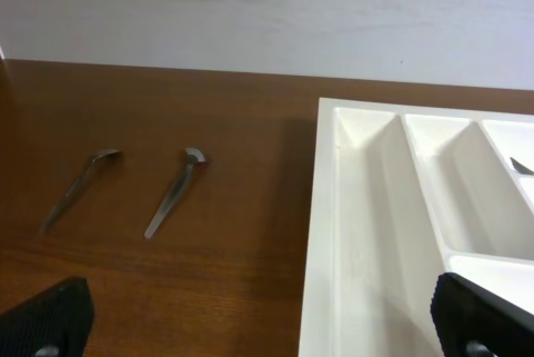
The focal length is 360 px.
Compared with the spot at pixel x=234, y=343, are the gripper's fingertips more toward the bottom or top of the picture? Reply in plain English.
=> The gripper's fingertips are closer to the top edge than the spot at pixel x=234, y=343.
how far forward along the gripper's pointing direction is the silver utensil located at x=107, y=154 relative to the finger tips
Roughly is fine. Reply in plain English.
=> The silver utensil located at x=107, y=154 lies ahead of the gripper tips, along the gripper axis, by 31 cm.
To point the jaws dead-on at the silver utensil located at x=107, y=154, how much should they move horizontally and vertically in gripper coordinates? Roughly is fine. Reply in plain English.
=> To line the gripper up with the silver utensil located at x=107, y=154 in its own frame, it should move 18 cm left and 10 cm down.
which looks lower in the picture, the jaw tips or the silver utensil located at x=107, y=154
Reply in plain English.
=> In the picture, the jaw tips appear lower than the silver utensil located at x=107, y=154.
